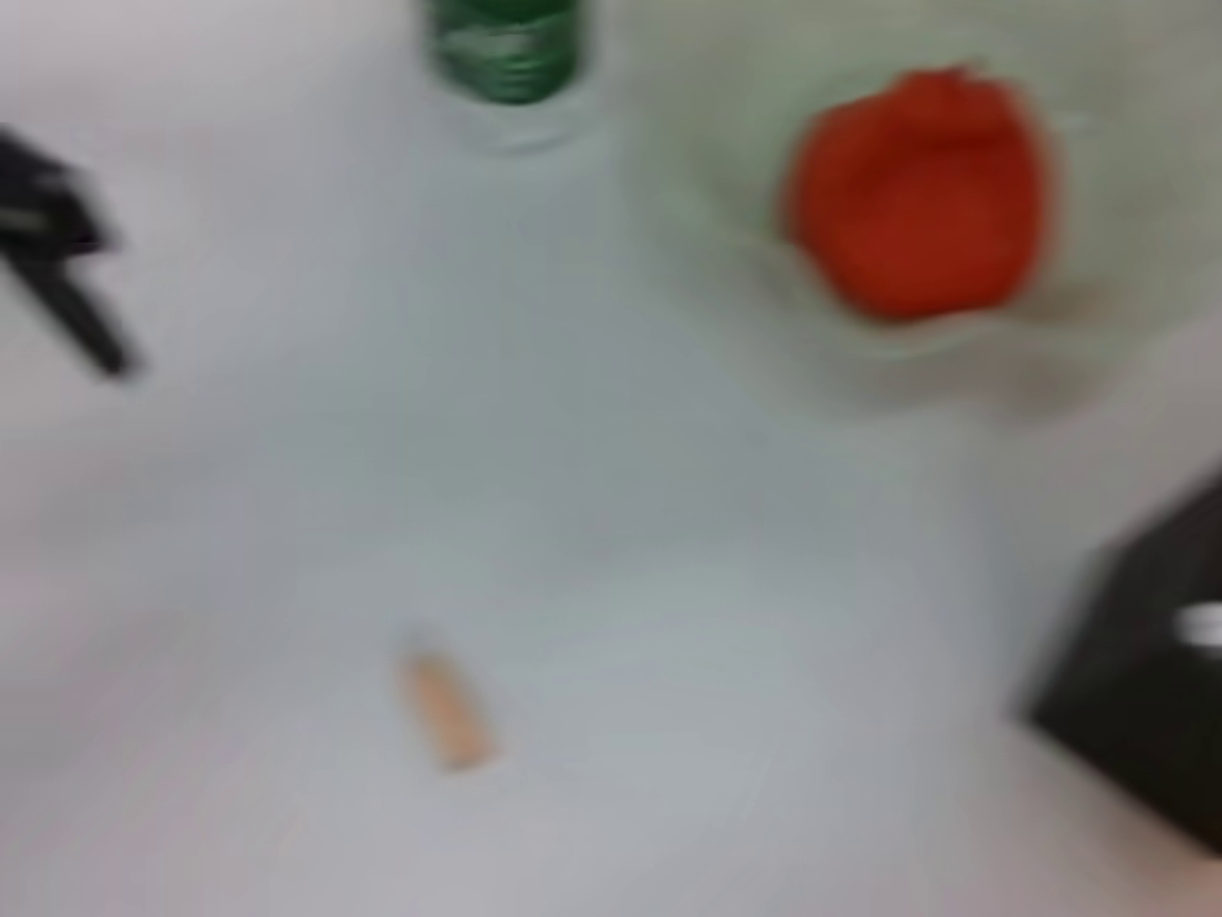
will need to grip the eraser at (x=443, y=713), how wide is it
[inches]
0.7 inches
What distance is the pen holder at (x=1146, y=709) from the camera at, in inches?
11.5 inches
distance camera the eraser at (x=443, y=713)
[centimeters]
35.2 centimeters
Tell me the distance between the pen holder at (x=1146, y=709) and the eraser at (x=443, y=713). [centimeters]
19.5 centimeters
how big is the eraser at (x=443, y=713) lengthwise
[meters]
0.038 meters
